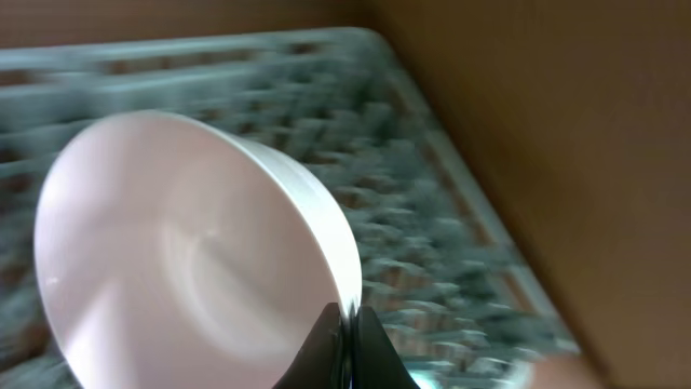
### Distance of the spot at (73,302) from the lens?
127 millimeters

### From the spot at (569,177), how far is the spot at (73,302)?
467 millimeters

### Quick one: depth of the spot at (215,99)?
381 millimeters

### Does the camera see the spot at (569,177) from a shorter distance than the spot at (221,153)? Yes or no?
no

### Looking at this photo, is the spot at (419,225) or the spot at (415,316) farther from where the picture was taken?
the spot at (419,225)

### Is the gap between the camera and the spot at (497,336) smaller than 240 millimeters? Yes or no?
no

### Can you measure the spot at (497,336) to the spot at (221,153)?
414 millimeters

